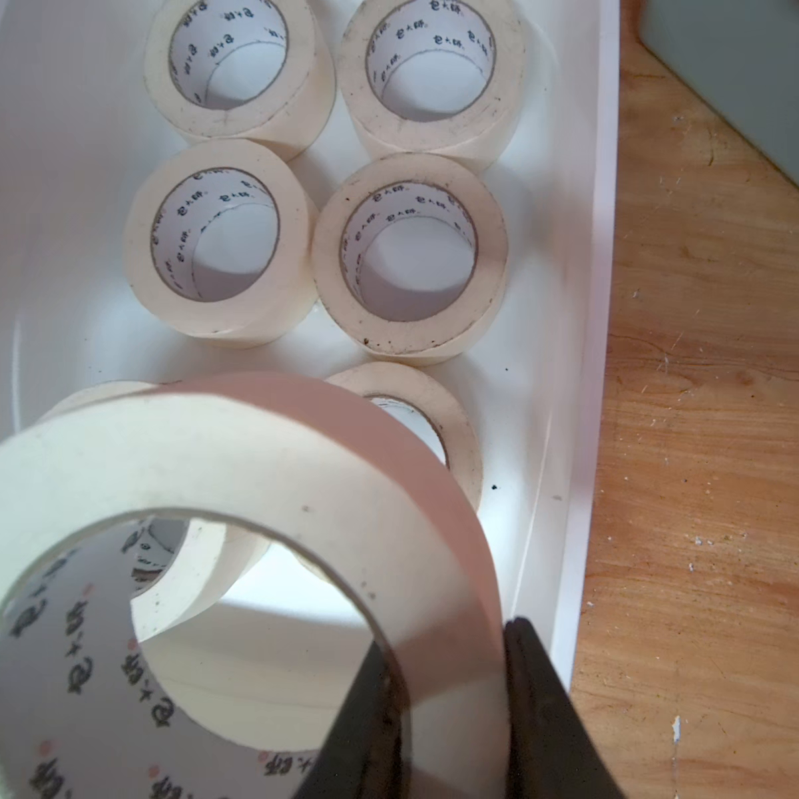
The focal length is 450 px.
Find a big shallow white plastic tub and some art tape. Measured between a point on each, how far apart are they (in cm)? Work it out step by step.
Big shallow white plastic tub: at (22, 323), depth ≈ 26.7 cm
Art tape: at (235, 309), depth ≈ 26.3 cm
Gap across the image ≈ 13.0 cm
Depth gap = 26.7 - 26.3 = 0.4 cm
Total distance = √(gap across the image² + depth gap²) = √(13.0² + 0.4²) = 13.0 cm
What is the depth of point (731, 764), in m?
0.247
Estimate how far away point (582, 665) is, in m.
0.259
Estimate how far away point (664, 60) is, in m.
0.299
